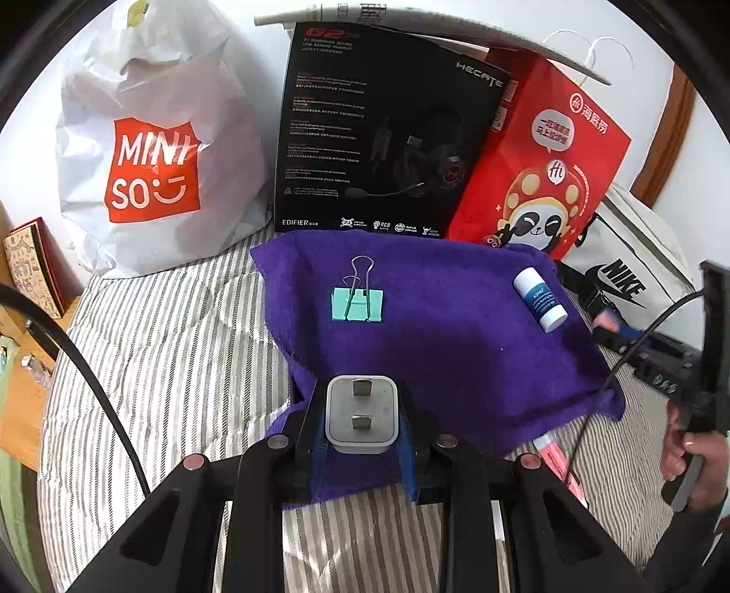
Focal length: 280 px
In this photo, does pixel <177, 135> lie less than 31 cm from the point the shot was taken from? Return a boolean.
True
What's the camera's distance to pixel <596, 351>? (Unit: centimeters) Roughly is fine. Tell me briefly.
Close to 24 cm.
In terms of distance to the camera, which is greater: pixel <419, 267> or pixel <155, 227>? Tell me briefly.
Pixel <419, 267> lies farther out.
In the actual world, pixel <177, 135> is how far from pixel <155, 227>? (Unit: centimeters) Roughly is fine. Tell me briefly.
Roughly 8 cm.
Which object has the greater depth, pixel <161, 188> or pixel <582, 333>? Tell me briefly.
Pixel <582, 333>, it's more distant.
